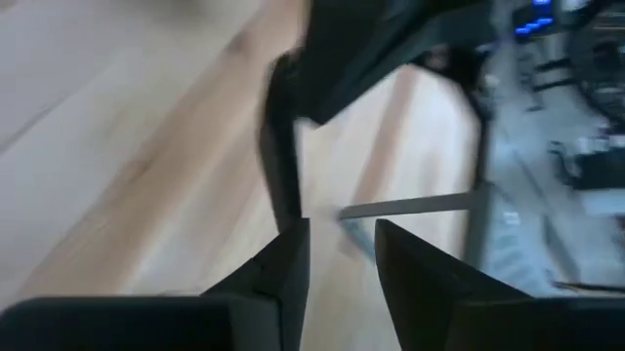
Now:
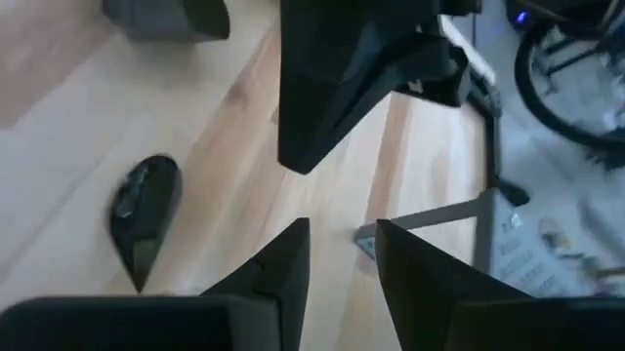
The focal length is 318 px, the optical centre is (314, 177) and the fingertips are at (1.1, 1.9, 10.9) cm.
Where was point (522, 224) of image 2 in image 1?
[520, 223]
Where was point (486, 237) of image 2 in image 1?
[479, 231]
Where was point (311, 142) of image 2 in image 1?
[333, 91]
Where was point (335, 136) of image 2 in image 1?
[358, 88]
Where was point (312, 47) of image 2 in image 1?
out of view
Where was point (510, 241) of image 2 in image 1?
[503, 238]
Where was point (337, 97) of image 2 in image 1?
[374, 38]
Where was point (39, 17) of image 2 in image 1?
out of view
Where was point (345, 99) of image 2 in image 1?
[381, 42]
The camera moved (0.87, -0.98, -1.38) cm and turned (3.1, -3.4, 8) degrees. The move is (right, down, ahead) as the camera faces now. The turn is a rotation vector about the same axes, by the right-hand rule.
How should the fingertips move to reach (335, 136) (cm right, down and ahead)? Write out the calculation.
Match in image 1: (358, 88)
Lens distortion: small
With the camera's turn undone = (358, 88) rotated by (-3.1, 3.4, -8) degrees = (365, 99)
Disparity in y = 99 - 136 = -37 px
Pixels from centre = 99 - 177 = -78 px
Depth = (focal length * move down - pixels from centre * move ahead) / disparity = (318 * (-0.98) - (-78) * (-1.38)) / (-37) = (-311.64 - 107.64) / (-37) = -419.28 / (-37) = 11.3 cm
Right of the camera = (x - centre x) * depth / focal length = (335 - 314) * 11.3 / 318 = 0.7 cm
Down from the camera = (y - centre y) * depth / focal length = (136 - 177) * 11.3 / 318 = -1.5 cm
From the fingertips = (right, down, depth) - fingertips = (0.7, -1.5, 11.3) - (1.1, 1.9, 10.9) = (-0.4, -3.4, 0.4) cm
Between the fingers? no
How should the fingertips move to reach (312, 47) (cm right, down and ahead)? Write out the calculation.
Match in image 1: out of view, so can't triangulate
Depth ~ 10.3 cm
Right of the camera = (x - centre x) * depth / focal length = (312 - 314) * 10.3 / 318 = -0.1 cm
Down from the camera = (y - centre y) * depth / focal length = (47 - 177) * 10.3 / 318 = -4.2 cm
From the fingertips = (right, down, depth) - fingertips = (-0.1, -4.2, 10.3) - (1.1, 1.9, 10.9) = (-1.2, -6.1, -0.6) cm
Between the fingers? no
